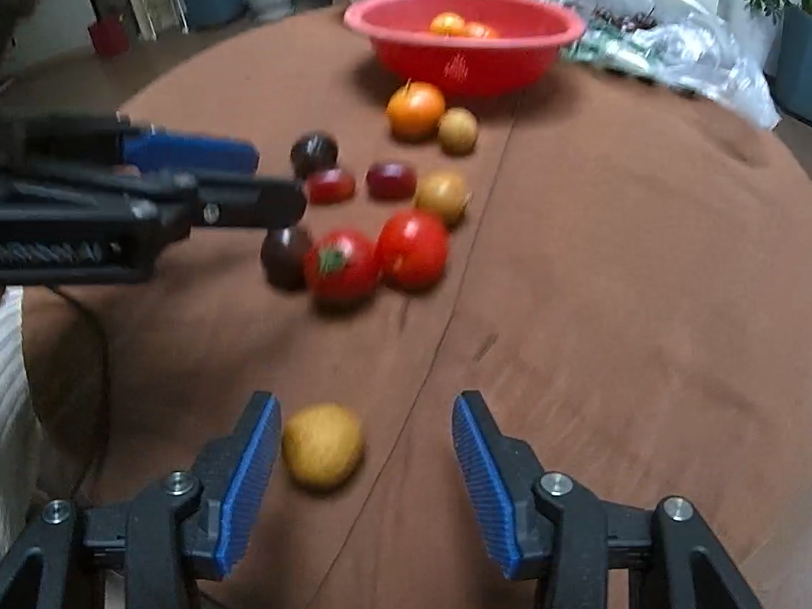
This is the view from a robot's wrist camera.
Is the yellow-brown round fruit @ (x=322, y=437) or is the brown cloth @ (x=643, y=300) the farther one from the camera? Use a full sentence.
Of the yellow-brown round fruit @ (x=322, y=437) and the brown cloth @ (x=643, y=300), the more distant from the viewpoint is the brown cloth.

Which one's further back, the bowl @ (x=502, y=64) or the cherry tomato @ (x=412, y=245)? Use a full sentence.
From the camera's viewpoint, the farther of the bowl @ (x=502, y=64) and the cherry tomato @ (x=412, y=245) is the bowl.

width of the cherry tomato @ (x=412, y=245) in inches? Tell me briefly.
Measured across, the cherry tomato @ (x=412, y=245) comes to 1.2 inches.

